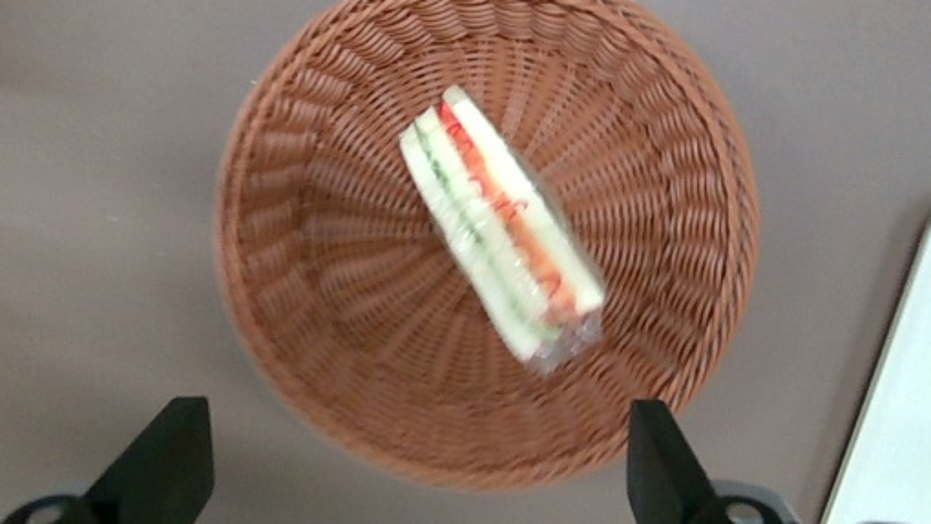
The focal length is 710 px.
Distance from the end of the fingers to the basket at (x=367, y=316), please. approx. 27.7 cm
